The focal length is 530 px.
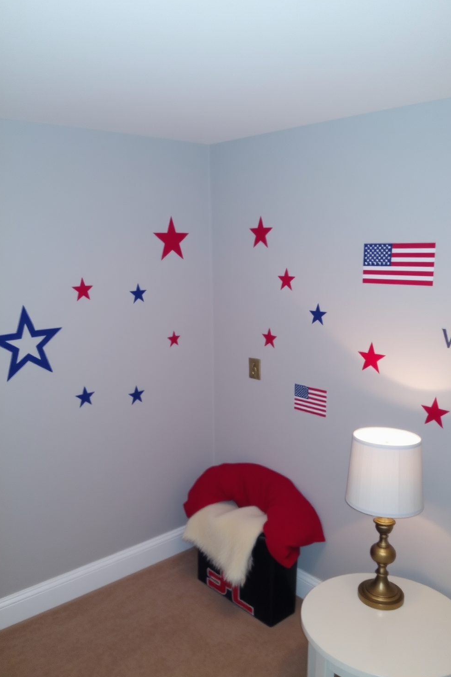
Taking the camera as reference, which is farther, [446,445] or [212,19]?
[446,445]

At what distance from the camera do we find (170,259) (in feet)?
9.50

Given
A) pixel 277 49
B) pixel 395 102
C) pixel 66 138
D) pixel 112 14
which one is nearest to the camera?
pixel 112 14

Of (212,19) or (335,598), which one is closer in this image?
(212,19)

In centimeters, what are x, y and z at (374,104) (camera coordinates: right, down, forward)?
(58, -91, 205)

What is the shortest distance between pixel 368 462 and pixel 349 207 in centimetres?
111

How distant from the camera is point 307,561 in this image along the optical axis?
9.00ft

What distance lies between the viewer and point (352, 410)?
2.42 metres

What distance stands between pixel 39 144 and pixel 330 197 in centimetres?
133

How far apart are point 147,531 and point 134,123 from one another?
2192mm

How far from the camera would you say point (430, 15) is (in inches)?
49.2

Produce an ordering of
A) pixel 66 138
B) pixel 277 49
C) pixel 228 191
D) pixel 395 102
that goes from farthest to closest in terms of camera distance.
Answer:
pixel 228 191 > pixel 66 138 > pixel 395 102 > pixel 277 49

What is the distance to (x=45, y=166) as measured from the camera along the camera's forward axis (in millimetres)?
2397

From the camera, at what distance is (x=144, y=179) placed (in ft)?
8.97

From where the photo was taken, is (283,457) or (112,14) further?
(283,457)

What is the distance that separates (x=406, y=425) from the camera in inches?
87.1

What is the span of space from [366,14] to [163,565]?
2.84m

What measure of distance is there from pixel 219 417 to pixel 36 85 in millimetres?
2038

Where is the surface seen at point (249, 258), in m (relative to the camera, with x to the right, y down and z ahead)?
(0.13, -0.43, 2.82)

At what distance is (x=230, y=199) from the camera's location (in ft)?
9.46

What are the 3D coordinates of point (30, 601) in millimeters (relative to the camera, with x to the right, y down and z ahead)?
(-966, 1304, 2613)

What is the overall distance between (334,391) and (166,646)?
55.3 inches

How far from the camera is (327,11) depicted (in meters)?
1.23
